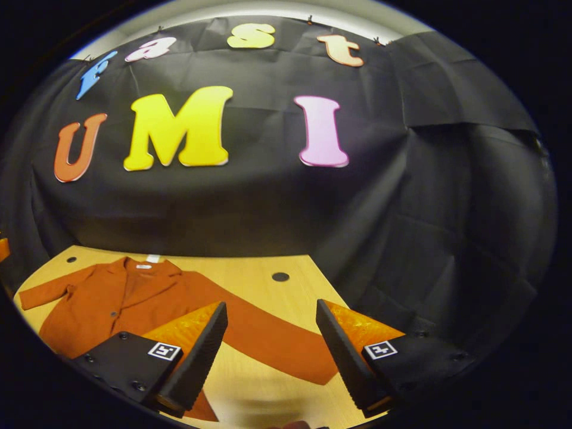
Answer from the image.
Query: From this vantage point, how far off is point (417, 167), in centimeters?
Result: 57.7 centimeters.
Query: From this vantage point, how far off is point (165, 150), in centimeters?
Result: 46.2 centimeters.
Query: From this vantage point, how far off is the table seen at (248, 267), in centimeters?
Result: 59.5 centimeters.
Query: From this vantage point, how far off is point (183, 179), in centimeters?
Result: 49.9 centimeters.
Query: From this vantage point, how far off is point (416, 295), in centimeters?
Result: 52.6 centimeters.
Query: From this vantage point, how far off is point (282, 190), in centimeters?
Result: 58.5 centimeters.
